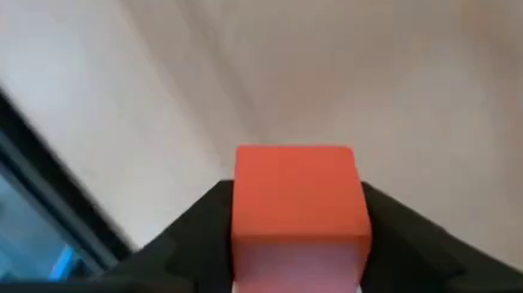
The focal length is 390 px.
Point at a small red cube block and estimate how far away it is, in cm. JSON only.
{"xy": [299, 217], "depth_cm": 8.4}
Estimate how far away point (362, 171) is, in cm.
15.3
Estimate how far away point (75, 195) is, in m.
0.178
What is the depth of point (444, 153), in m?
0.144
